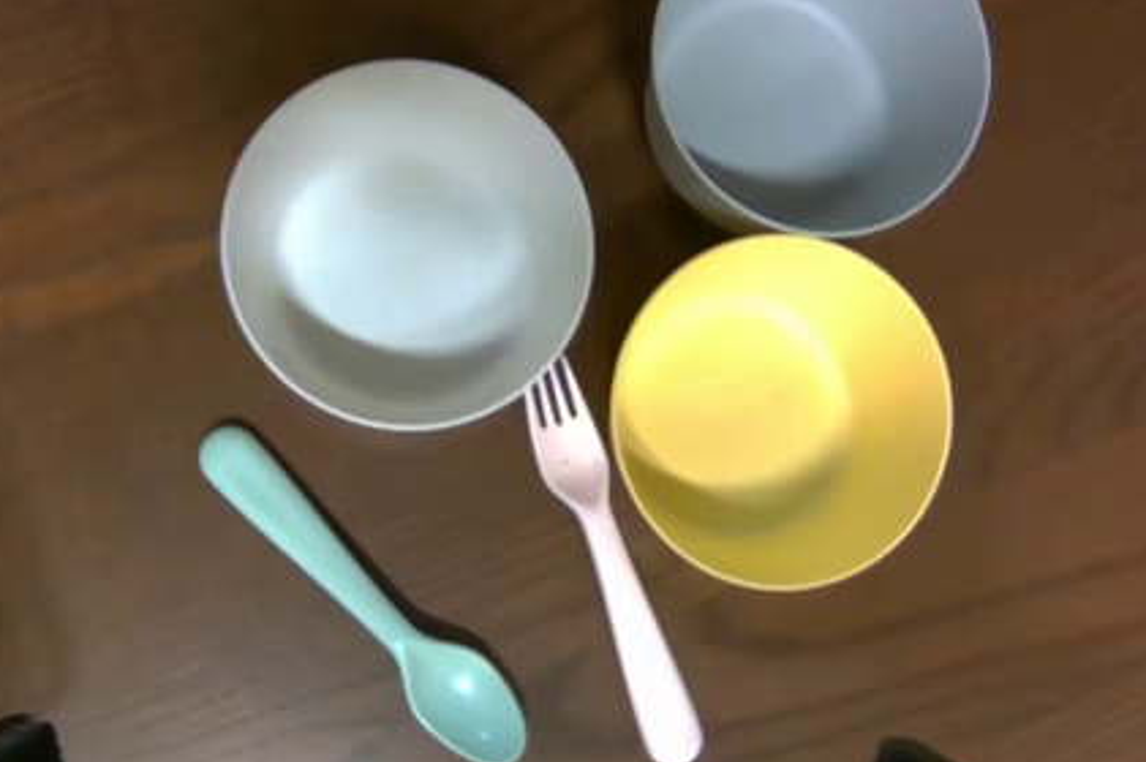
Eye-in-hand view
1. To slide the yellow cup to the nearest side edge of the photo, which way should it move, right or left?
a. right b. left
a. right
2. Suppose the yellow cup gets bumped rightward in the photo. Does that move it toward the centre?
a. yes b. no
b. no
